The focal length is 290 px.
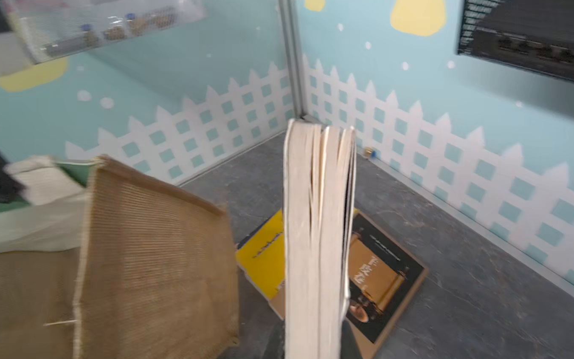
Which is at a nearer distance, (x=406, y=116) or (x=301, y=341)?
(x=301, y=341)

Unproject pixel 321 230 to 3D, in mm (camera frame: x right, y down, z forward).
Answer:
(9, 12, 72)

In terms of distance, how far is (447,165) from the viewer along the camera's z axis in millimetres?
523

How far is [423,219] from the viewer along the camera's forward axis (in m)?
0.519

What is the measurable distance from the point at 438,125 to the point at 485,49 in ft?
0.968

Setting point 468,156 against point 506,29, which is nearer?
point 506,29

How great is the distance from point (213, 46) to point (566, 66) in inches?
25.46

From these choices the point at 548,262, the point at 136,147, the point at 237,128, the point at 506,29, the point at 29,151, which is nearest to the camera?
the point at 506,29

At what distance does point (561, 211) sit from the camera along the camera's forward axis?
385mm

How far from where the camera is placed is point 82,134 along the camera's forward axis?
0.618 meters

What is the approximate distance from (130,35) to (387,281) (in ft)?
1.728

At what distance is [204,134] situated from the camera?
76.3 cm

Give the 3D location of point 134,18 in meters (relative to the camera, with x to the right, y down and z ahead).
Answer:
(-0.228, -0.227, 0.459)

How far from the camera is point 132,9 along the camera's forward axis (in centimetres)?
45.4

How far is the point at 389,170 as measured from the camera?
0.640m

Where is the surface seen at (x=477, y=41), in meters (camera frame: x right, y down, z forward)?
(0.166, -0.111, 0.232)

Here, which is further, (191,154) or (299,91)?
(299,91)

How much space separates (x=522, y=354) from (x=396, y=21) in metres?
0.511

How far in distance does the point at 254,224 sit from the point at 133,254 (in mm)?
370

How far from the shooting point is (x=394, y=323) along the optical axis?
40.0 cm

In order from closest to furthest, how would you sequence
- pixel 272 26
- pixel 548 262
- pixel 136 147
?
pixel 548 262, pixel 136 147, pixel 272 26

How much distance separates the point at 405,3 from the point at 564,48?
33.4 centimetres

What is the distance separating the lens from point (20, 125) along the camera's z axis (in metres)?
0.561
